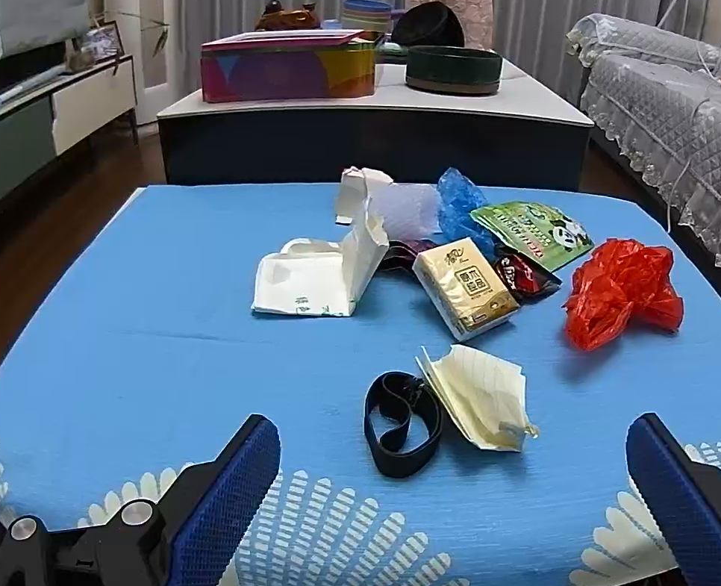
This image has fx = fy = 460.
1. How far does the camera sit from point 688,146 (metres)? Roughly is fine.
0.94 m.
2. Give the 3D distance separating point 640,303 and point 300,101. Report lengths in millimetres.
458 mm.
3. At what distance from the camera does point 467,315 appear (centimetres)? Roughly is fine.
33 cm.
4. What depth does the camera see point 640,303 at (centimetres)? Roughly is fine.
31 cm.
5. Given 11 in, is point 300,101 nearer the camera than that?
No.
